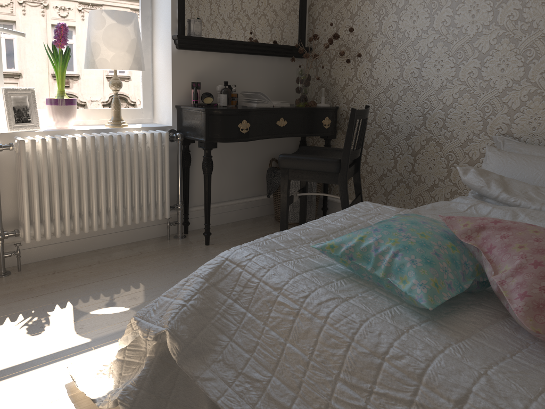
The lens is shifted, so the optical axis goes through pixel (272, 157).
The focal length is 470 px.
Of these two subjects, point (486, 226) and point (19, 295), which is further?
point (19, 295)

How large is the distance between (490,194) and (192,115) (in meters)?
1.65

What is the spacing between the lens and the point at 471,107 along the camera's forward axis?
8.49 feet

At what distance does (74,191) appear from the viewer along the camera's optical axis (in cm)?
243

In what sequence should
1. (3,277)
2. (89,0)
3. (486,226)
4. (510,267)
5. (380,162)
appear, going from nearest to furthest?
(510,267), (486,226), (3,277), (89,0), (380,162)

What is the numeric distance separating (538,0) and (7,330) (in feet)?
9.09

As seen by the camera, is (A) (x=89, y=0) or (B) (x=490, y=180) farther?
(A) (x=89, y=0)

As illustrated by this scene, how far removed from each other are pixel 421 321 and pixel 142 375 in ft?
2.40

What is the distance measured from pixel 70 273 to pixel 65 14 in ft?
4.75

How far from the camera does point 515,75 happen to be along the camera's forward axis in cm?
240

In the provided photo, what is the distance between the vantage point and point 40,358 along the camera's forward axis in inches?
64.9

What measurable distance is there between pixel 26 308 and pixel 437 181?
87.8 inches

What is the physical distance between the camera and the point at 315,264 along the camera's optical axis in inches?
48.6

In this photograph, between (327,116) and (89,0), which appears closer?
(89,0)

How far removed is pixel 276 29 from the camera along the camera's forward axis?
3.33 meters

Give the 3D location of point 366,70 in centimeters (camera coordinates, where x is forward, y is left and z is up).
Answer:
(312, -63, 58)

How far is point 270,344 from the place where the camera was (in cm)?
110

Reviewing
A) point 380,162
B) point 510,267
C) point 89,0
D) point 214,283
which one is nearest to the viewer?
point 510,267

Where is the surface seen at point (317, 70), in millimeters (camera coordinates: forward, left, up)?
(3476, -333, 645)

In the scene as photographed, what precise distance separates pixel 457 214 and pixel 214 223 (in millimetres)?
1778

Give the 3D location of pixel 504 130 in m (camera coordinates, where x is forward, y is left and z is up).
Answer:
(2.46, -1.21, 0.14)

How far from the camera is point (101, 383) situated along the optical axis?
1445 millimetres

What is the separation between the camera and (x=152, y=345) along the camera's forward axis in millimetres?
1282
